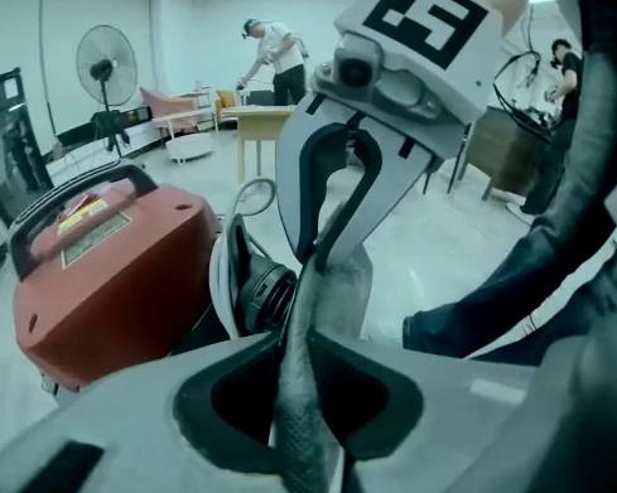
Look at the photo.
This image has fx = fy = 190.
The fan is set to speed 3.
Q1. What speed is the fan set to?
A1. The fan is set to speed 3.

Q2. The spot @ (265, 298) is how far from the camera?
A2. 124 millimetres

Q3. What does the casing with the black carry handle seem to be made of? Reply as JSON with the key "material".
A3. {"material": "plastic"}

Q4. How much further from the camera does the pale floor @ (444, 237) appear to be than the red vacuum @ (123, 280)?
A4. 799 millimetres

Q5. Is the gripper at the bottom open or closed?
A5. Closed on a grey strip

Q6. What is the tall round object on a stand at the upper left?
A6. It is a standing fan.

